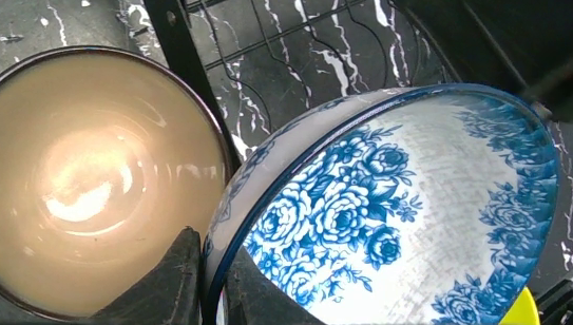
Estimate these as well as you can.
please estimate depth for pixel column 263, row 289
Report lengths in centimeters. 9.5 cm
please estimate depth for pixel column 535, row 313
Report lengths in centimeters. 38.9 cm
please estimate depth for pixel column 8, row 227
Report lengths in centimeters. 18.8 cm
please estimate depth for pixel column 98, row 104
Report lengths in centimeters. 21.3 cm
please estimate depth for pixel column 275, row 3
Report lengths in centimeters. 33.0 cm
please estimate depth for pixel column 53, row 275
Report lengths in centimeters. 19.2 cm
